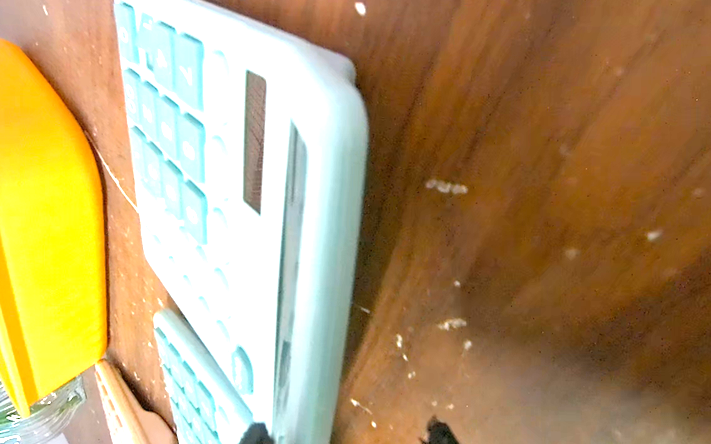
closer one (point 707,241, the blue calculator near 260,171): Point 707,241
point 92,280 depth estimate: 10.5 inches
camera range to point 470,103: 3.6 inches
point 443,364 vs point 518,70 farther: Point 443,364
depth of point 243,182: 4.1 inches
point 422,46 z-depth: 3.7 inches
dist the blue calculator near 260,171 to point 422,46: 1.8 inches
